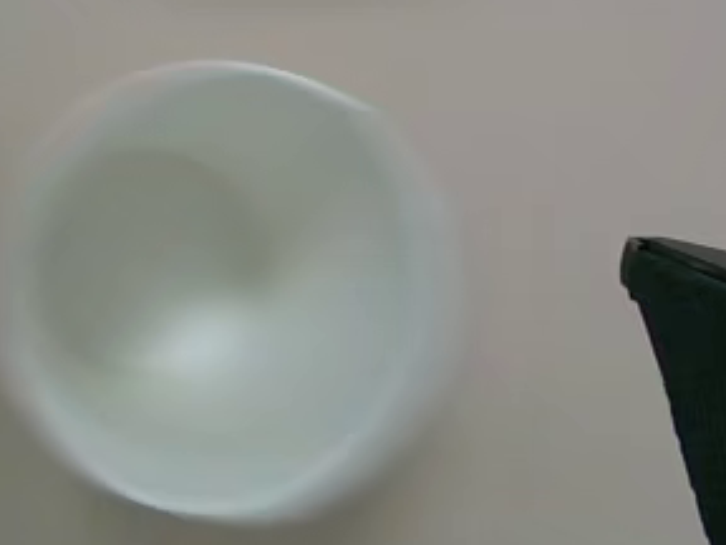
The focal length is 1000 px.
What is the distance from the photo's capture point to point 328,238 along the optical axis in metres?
0.25

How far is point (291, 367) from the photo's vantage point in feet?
0.80

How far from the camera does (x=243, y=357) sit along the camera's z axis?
24.0 cm

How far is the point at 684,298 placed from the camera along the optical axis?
0.10 m

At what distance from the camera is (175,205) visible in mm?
235

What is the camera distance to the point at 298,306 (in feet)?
0.80
